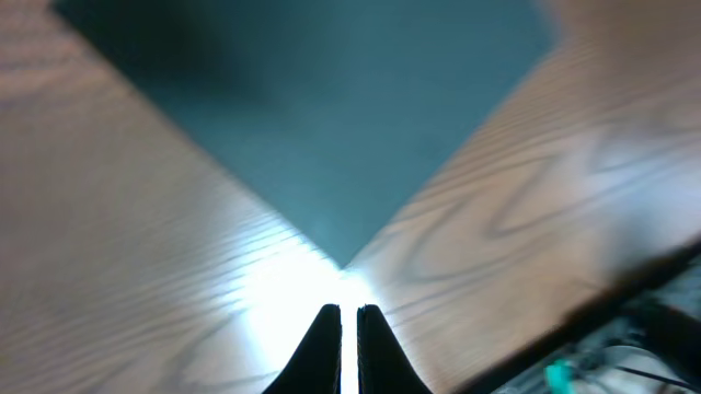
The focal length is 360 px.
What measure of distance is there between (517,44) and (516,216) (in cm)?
15.7

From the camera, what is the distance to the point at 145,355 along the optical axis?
10.17 inches

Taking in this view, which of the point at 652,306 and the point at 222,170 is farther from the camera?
the point at 652,306

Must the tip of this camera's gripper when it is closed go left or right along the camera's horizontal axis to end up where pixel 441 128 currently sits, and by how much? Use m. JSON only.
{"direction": "right", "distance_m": 0.076}

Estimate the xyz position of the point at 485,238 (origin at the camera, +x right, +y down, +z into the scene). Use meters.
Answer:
(0.127, 0.039, 0.340)

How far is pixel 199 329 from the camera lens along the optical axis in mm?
268

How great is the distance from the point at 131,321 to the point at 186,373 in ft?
0.198

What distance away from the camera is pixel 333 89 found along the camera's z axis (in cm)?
26.1

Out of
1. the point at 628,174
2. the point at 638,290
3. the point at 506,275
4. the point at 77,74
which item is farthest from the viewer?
the point at 638,290

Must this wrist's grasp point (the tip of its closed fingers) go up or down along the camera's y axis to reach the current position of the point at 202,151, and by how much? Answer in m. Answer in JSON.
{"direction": "up", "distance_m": 0.065}

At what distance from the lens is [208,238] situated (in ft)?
0.837

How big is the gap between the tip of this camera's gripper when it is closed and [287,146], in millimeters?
185

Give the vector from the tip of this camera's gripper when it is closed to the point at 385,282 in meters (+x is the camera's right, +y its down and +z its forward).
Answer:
(0.029, 0.042, 0.218)

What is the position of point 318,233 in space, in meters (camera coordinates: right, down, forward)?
(-0.027, 0.029, 0.282)

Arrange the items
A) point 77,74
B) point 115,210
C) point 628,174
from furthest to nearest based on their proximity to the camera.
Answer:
point 628,174, point 115,210, point 77,74

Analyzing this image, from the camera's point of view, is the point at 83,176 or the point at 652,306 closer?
the point at 83,176

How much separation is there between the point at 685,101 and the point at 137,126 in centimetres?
53.6

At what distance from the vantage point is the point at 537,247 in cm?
36.5

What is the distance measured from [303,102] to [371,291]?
16.9 centimetres

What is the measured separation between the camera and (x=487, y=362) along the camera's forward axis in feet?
1.241

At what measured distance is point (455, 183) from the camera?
1.033 ft

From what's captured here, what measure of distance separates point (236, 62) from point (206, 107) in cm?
3.6

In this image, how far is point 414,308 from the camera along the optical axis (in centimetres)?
33.0

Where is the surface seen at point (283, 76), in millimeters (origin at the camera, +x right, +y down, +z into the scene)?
(-49, -85, 248)

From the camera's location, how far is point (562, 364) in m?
0.395

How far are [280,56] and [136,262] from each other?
0.568ft

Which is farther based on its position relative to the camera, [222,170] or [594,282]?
[594,282]
